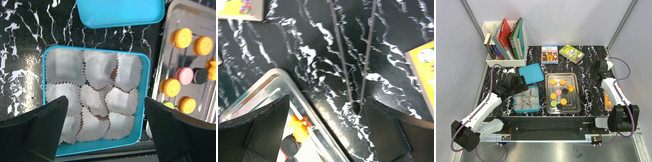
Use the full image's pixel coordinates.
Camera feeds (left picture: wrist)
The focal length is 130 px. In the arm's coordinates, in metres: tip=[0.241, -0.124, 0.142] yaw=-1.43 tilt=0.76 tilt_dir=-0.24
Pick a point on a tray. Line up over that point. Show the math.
Tray: at (168, 20)
Where the gripper would land: (88, 83)
Gap right in the image ≈ 0.187 m
Gap up in the image ≈ 0.133 m
Image right, in the arm's axes = (cos(yaw), sin(yaw)) = (cos(-1.43), sin(-1.43)) = (0.140, -0.990)
Image up, in the arm's axes = (-sin(yaw), cos(yaw)) = (0.990, 0.140)
Move = gap right × image right + gap up × image up = 0.187 × (0.140, -0.990) + 0.133 × (0.990, 0.140) = (0.158, -0.167) m
New position = tip + move = (0.241, -0.124) + (0.158, -0.167) = (0.399, -0.291) m
Distance to move = √(0.158² + (-0.167)²) = 0.230 m
Lined up to begin with (within 0.02 m)? 0.230 ≥ 0.02, so no
